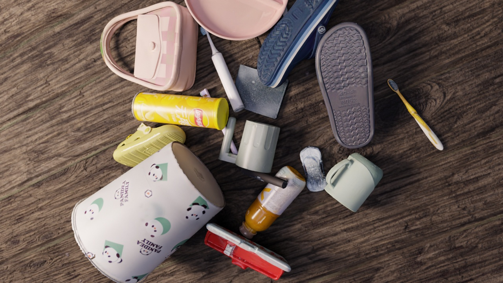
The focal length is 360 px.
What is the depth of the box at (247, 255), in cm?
81.3
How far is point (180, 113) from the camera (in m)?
0.79
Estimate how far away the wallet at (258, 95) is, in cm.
82.8
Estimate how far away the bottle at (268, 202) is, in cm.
82.2
